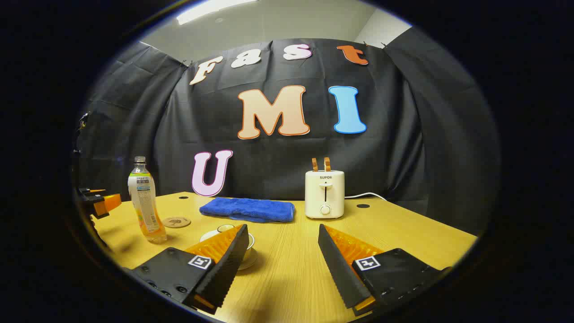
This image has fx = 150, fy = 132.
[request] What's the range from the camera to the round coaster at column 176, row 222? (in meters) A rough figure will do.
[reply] About 0.31 m
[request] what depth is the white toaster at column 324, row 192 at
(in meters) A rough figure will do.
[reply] About 0.42 m
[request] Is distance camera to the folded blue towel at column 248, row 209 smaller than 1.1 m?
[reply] Yes
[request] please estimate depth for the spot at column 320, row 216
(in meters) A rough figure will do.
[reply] About 0.42 m
